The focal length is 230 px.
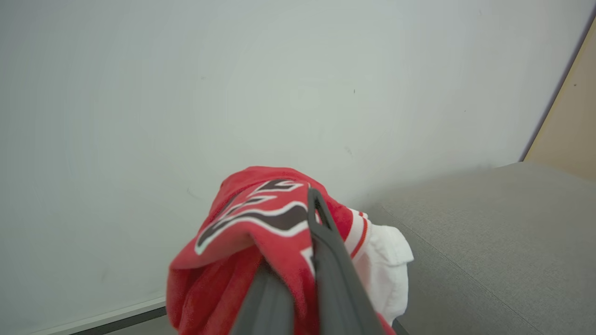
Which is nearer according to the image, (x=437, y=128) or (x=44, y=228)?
(x=44, y=228)

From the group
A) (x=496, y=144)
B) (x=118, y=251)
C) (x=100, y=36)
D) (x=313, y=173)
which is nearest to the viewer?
(x=100, y=36)

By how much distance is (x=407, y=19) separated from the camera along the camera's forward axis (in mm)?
551

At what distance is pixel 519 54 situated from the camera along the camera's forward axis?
2.792ft

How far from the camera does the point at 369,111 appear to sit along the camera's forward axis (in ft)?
2.081

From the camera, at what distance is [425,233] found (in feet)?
1.722

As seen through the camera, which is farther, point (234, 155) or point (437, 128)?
point (437, 128)

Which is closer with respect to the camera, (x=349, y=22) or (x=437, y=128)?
(x=349, y=22)

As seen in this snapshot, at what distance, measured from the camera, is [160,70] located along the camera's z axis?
0.379 metres

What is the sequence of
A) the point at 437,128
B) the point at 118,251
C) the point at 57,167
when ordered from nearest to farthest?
1. the point at 57,167
2. the point at 118,251
3. the point at 437,128

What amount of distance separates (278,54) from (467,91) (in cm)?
74.6

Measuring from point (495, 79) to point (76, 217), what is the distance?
4.456ft

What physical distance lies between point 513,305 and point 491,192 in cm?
37.8

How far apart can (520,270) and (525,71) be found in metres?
1.009

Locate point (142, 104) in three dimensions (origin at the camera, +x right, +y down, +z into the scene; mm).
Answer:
(-270, -129, 389)

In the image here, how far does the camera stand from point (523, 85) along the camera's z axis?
3.211 feet

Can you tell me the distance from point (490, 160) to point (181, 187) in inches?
57.51

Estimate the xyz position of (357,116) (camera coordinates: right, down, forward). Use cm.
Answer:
(16.6, -17.0, 62.2)

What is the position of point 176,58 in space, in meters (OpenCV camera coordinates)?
(-0.208, -0.206, 0.382)

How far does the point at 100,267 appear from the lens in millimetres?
480

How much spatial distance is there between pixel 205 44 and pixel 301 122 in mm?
256

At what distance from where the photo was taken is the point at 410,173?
2.856ft

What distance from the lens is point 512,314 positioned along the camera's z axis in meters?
0.370
